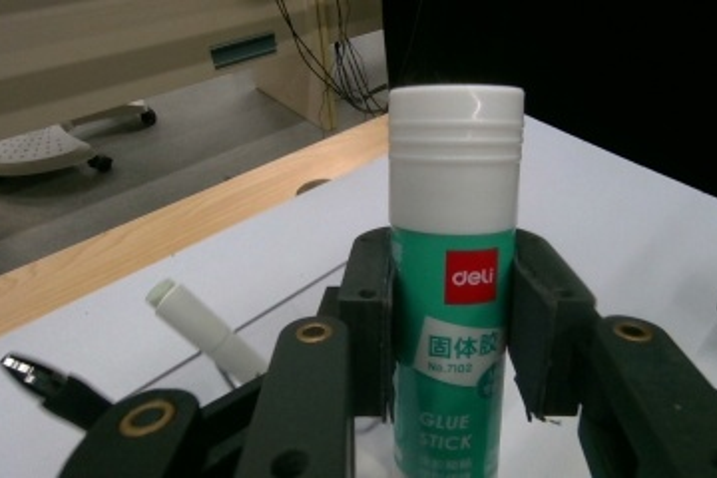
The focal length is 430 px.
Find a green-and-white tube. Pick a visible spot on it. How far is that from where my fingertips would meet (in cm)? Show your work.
Where the fingertips would meet: at (437, 267), depth ≈ 11.4 cm
Green-and-white tube: at (455, 122), depth ≈ 7.6 cm
Forward = object depth − fingertip depth = 7.6 − 11.4 = -3.8 cm
Right of the fingertips ≈ 0.0 cm
Down from the fingertips ≈ -2.8 cm
Straight-line distance = √(forward² + right² + down²) = √((-3.8)² + 0.0² + (-2.8)²) = 4.7 cm
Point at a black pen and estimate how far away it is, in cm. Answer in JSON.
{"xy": [72, 401], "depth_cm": 13.1}
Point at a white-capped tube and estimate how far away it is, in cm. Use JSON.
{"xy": [182, 309], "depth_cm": 14.4}
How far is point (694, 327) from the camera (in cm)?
29.3
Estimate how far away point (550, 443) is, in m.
0.24
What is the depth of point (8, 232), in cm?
130.7
